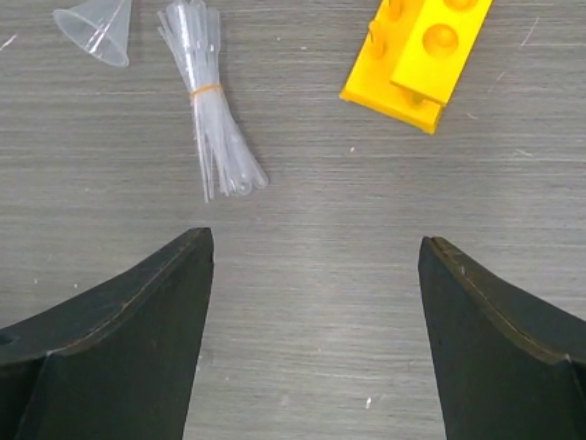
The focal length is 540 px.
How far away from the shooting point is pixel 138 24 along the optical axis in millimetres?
445

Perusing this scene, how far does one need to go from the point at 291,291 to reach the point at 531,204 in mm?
195

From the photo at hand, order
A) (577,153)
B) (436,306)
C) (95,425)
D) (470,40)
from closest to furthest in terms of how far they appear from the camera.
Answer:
(95,425) → (436,306) → (470,40) → (577,153)

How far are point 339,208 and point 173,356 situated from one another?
31.3 cm

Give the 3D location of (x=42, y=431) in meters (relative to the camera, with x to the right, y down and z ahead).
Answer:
(-0.029, 0.024, 0.065)

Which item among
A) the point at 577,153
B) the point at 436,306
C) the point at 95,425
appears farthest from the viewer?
the point at 577,153

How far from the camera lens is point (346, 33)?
0.42m

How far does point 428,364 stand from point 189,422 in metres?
0.19

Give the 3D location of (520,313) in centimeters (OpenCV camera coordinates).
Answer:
(3.7, 1.5, 8.7)

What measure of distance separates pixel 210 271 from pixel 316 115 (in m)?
0.29

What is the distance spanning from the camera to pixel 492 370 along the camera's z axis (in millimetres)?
85

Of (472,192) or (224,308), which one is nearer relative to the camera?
(472,192)

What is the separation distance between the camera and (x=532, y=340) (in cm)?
7.5

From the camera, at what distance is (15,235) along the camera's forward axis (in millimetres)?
458

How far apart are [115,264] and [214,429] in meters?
0.15

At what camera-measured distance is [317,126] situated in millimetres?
423

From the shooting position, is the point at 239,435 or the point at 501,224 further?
the point at 239,435

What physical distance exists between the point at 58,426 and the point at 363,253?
35.9cm

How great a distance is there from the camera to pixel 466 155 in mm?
407

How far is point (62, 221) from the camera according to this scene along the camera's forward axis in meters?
0.45

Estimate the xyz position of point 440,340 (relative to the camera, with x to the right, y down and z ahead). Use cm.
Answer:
(3.3, 2.7, 12.2)

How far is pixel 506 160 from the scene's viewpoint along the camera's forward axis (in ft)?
1.32

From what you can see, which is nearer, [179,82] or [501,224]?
[501,224]
